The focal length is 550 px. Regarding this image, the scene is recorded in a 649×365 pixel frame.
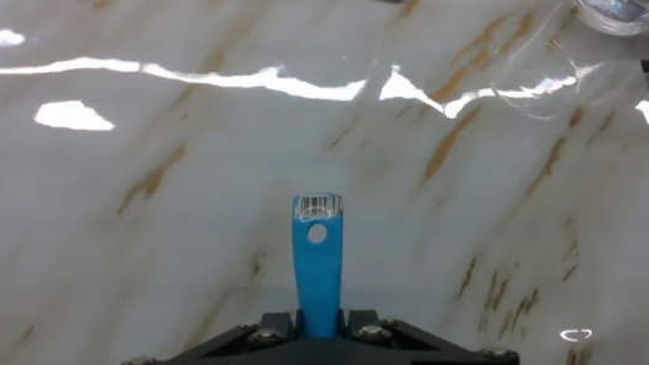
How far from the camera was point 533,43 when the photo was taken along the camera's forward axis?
0.38 meters

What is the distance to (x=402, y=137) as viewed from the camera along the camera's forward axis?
0.35m

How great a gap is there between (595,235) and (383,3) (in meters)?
0.20

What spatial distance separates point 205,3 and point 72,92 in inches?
4.00

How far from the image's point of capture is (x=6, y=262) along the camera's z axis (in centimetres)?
30.1

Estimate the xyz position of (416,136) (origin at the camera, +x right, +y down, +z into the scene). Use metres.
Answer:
(0.059, -0.029, 0.349)

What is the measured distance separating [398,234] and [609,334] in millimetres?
131

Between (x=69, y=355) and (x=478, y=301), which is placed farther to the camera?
(x=478, y=301)

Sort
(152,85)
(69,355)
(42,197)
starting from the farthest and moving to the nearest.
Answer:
(152,85), (42,197), (69,355)

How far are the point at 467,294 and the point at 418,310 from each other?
31 millimetres

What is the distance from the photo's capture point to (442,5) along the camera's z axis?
1.261ft

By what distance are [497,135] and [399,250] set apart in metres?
0.10

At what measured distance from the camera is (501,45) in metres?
0.38

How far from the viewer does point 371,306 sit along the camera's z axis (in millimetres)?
311

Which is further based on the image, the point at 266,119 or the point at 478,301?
the point at 266,119

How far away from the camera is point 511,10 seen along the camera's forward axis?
389 mm

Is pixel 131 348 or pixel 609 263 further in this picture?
pixel 609 263

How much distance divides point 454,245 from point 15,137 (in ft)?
0.87

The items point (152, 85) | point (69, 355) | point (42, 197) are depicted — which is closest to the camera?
point (69, 355)

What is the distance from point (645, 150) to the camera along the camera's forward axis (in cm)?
36.2

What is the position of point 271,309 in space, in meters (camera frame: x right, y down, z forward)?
(-0.029, 0.069, 0.305)

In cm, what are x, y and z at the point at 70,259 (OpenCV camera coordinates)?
(-13.8, 4.1, 30.5)

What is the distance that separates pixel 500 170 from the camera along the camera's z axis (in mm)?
346
